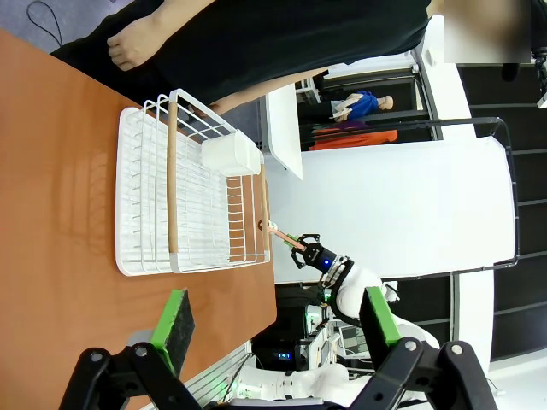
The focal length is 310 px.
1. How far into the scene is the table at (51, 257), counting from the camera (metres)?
0.347 m.
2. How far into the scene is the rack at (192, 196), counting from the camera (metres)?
0.727 m.
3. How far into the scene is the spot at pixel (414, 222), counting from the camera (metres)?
1.568 m.
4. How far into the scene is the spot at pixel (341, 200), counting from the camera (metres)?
1.691 m.
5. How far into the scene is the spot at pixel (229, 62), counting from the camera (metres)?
0.576 m.
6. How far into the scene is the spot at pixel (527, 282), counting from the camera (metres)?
2.916 m.
